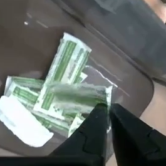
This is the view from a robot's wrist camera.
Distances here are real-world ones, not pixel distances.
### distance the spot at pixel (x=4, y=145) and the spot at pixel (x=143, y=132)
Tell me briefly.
Approximately 5 in.

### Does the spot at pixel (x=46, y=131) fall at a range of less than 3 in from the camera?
nope

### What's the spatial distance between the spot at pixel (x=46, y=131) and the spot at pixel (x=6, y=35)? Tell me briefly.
It's about 3 in.

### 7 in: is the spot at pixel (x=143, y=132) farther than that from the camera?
nope

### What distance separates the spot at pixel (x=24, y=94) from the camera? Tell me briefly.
Roughly 6 in from the viewpoint.

